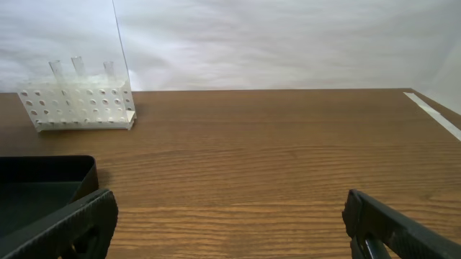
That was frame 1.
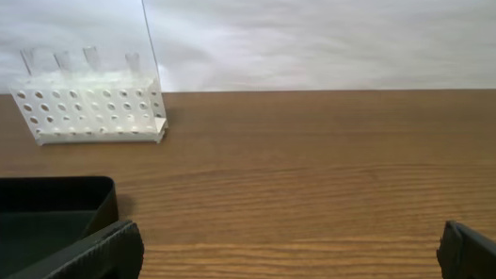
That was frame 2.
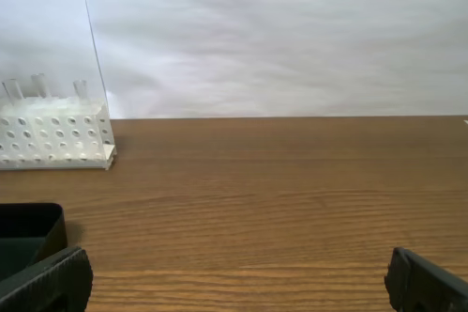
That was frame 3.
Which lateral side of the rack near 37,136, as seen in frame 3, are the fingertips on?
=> Right
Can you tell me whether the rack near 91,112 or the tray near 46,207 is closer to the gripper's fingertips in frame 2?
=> The tray
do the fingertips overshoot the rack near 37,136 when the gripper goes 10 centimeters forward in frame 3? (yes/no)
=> No
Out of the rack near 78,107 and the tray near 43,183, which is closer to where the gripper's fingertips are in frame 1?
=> The tray
